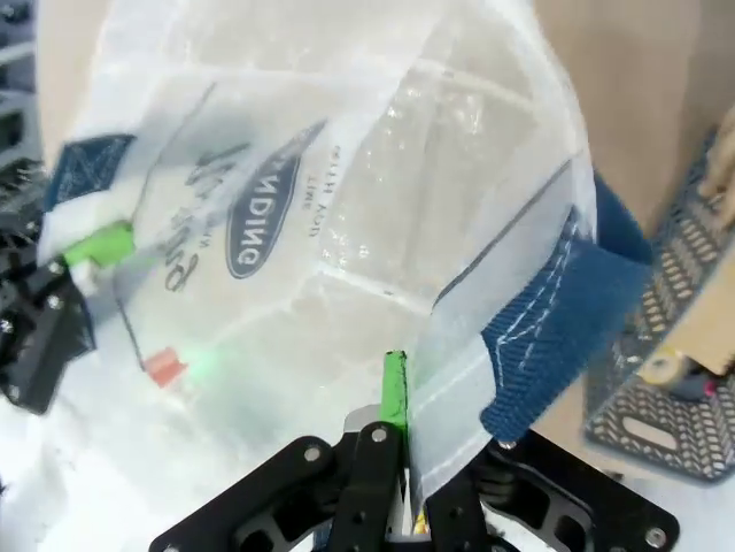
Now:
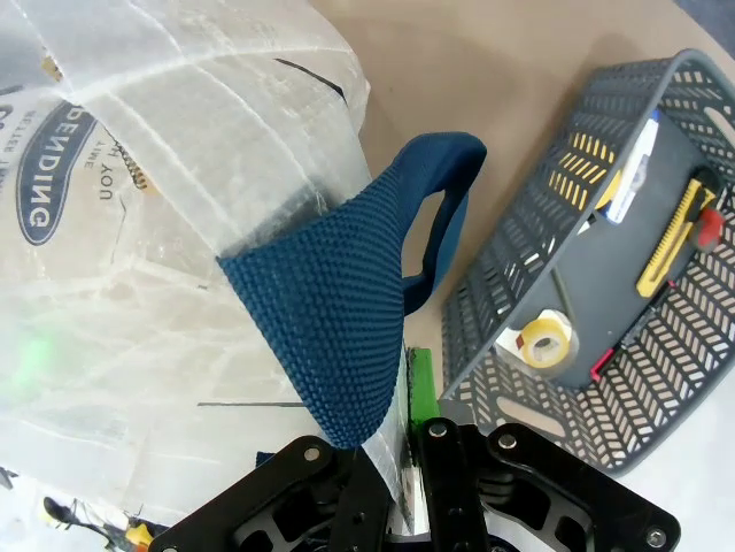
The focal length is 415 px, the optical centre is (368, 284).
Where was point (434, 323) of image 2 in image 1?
hidden
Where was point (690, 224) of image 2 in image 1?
out of view
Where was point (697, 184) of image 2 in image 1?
out of view
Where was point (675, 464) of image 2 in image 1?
out of view
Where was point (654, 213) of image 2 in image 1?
out of view
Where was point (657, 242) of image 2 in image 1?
out of view
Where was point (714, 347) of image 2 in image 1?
out of view
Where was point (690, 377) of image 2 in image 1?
out of view
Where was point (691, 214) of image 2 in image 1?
out of view
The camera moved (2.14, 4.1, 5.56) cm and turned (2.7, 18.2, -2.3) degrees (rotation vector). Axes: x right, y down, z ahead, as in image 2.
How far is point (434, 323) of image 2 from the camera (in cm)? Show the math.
Match in image 1: hidden, so can't triangulate
Depth by eye ≈ 38.6 cm
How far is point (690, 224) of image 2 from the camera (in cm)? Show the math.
Match in image 1: out of view, so can't triangulate
Depth by eye ≈ 30.2 cm
